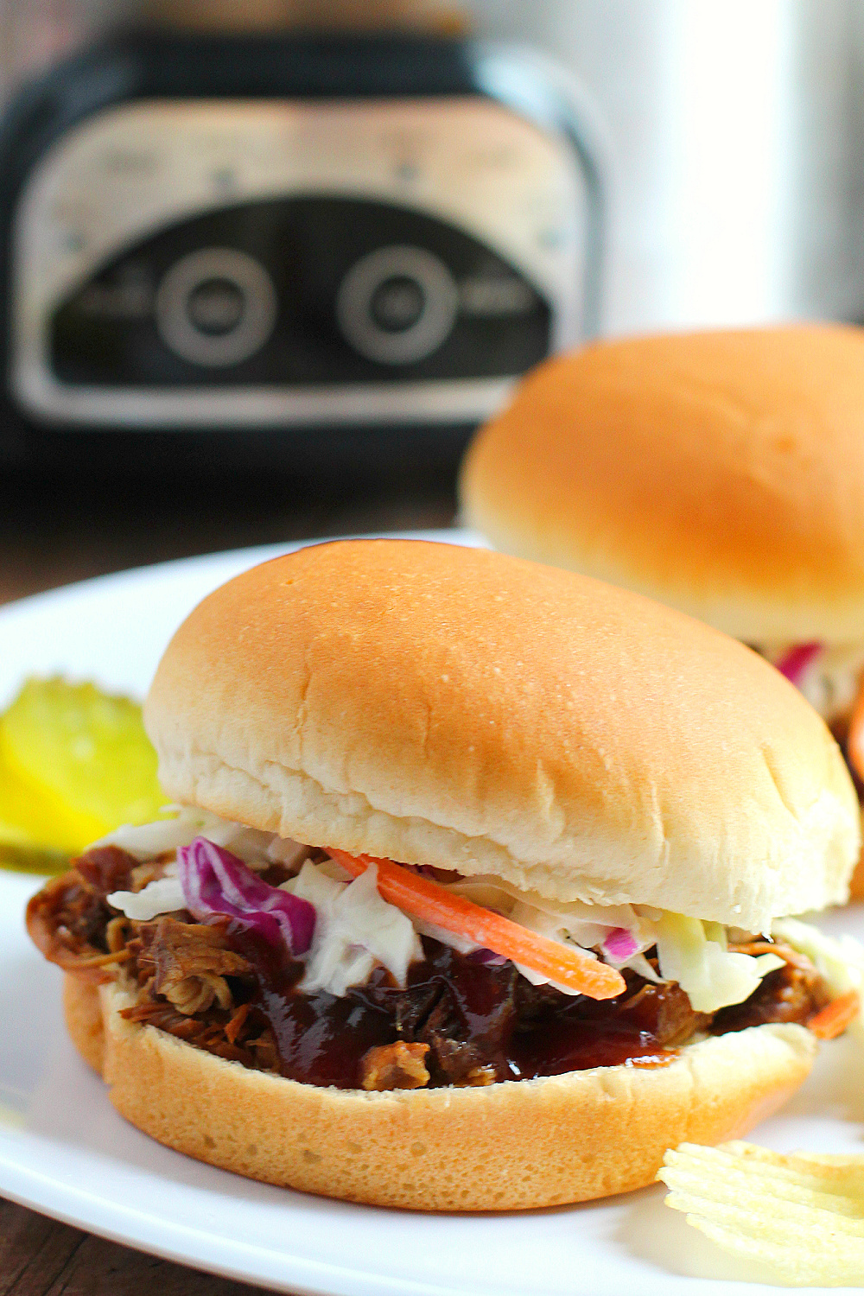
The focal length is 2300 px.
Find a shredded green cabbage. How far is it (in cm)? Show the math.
Position in the image: (708, 963)
Edge pixels: (656, 930), (754, 989)
Span in the image = sqrt((754 - 656)**2 + (989 - 930)**2) = 114 px
True span ~ 1.6 cm
Distance = focal length * true span / span in the image = 2300 * 1.6 / 114 = 32.3 cm
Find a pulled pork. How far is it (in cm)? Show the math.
Position in the image: (371, 1015)
Edge pixels: (47, 956), (804, 1021)
Span in the image = sqrt((804 - 47)**2 + (1021 - 956)**2) = 760 px
True span ~ 10.3 cm
Distance = focal length * true span / span in the image = 2300 * 10.3 / 760 = 31.2 cm
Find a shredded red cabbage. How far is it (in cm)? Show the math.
Position in the image: (243, 896)
Edge pixels: (178, 858), (311, 937)
Span in the image = sqrt((311 - 178)**2 + (937 - 858)**2) = 155 px
True span ~ 2.1 cm
Distance = focal length * true span / span in the image = 2300 * 2.1 / 155 = 31.2 cm
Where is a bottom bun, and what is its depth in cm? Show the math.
Position in the image: (438, 1122)
Edge pixels: (117, 1107), (770, 1112)
Span in the image = sqrt((770 - 117)**2 + (1112 - 1107)**2) = 653 px
True span ~ 8.6 cm
Distance = focal length * true span / span in the image = 2300 * 8.6 / 653 = 30.3 cm
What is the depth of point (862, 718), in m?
0.412
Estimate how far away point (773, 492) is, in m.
0.413
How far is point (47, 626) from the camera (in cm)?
47.1
